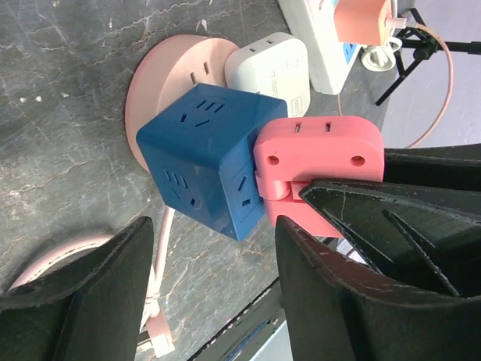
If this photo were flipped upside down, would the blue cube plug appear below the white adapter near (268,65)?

No.

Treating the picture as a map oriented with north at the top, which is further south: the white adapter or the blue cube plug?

The blue cube plug.

